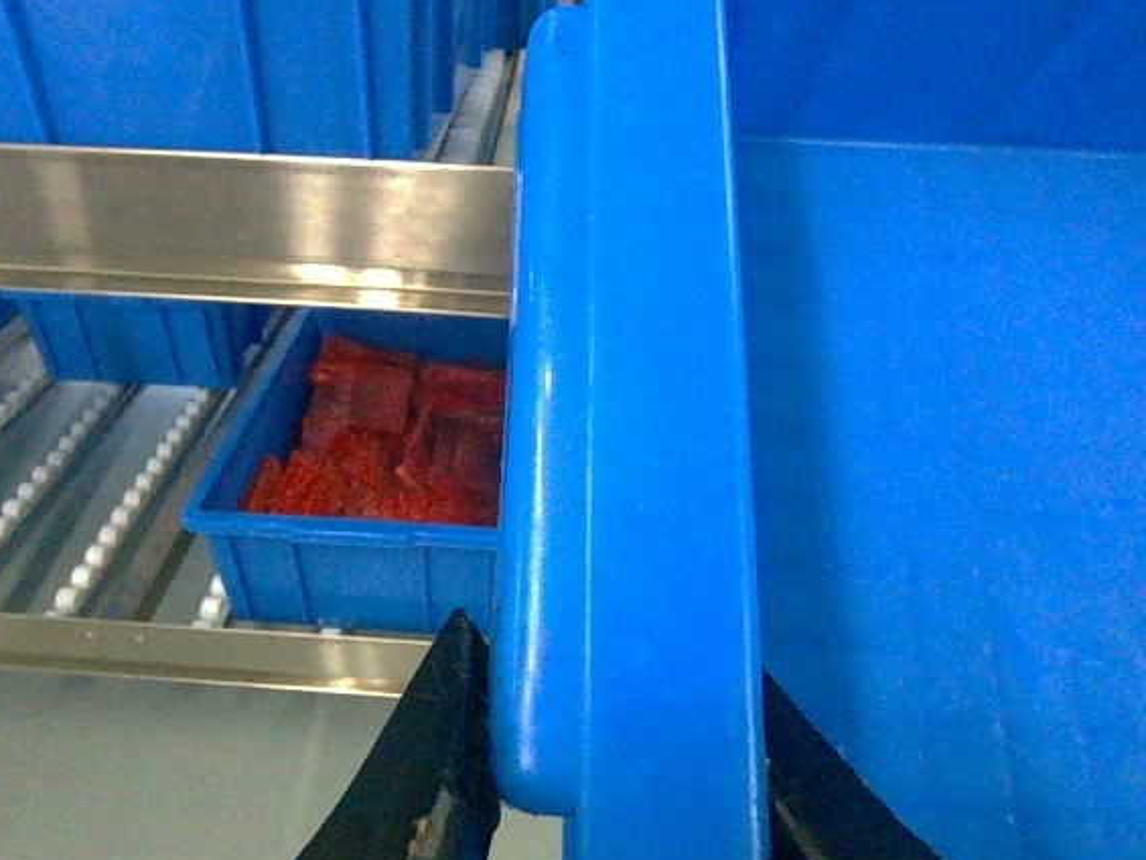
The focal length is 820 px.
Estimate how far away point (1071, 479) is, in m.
0.242
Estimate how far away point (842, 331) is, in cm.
25.9
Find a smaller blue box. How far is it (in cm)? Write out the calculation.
Position in the image: (116, 341)
Opposite edges: (35, 335), (245, 347)
Apparent size = sqrt((245 - 35)^2 + (347 - 335)^2) = 210 px
Physical size: about 30.6 cm
Distance from the camera = focal length * physical size / apparent size = 820 * 30.6 / 210 = 119.5 cm
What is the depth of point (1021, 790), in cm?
20.7
